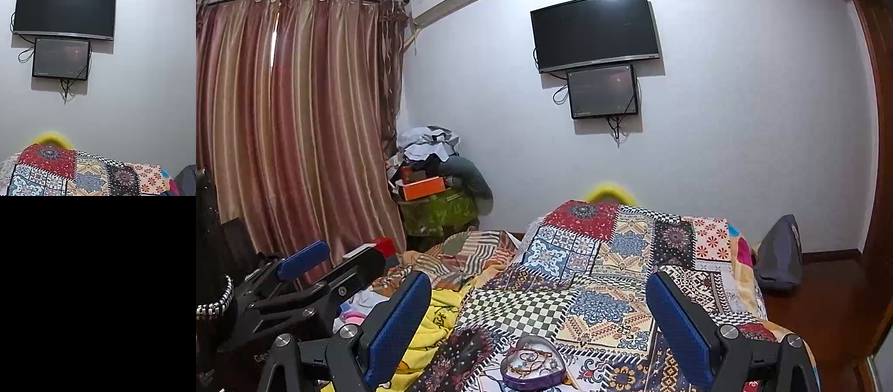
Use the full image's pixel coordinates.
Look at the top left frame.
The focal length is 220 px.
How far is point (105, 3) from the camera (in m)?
1.443
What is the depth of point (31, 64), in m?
1.596
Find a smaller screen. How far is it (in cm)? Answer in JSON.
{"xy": [61, 59], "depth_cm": 151.9}
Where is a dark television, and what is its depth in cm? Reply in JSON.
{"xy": [64, 10], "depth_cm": 145.3}
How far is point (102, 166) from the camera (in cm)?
101.7
